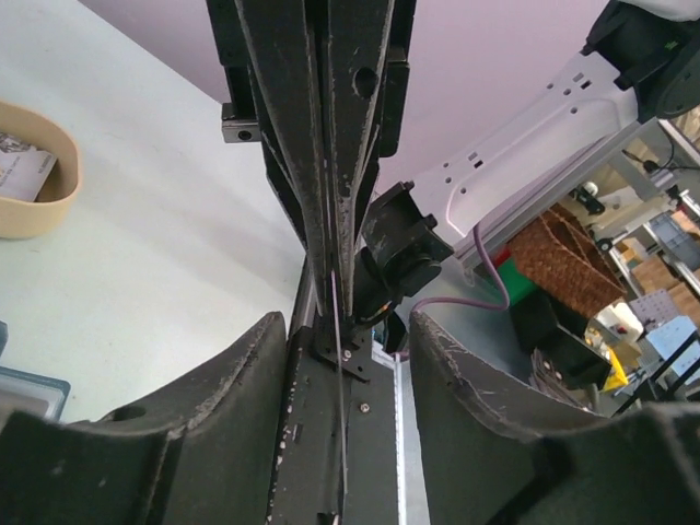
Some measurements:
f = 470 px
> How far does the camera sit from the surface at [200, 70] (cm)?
67.3 centimeters.
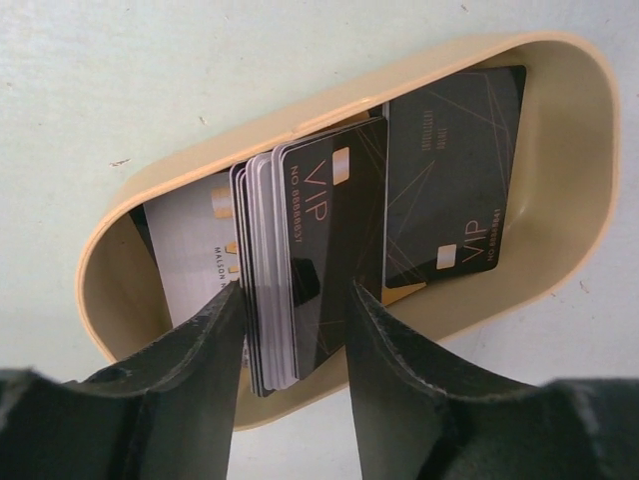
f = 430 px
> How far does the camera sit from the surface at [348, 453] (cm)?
25.3 centimeters.
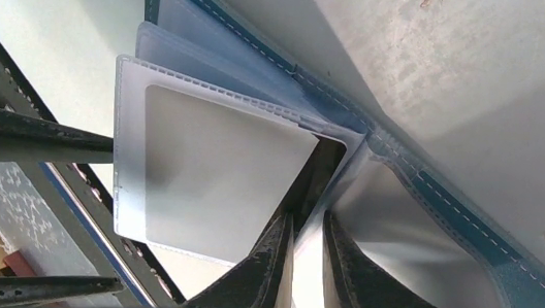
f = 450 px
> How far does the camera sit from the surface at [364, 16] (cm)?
10.6 centimeters.
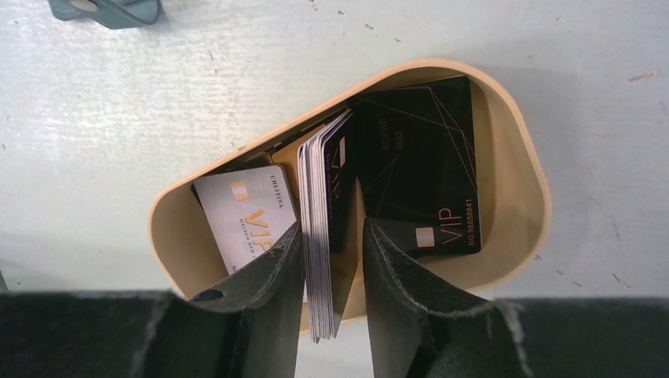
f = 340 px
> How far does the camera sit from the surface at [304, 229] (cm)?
12.0 centimeters.
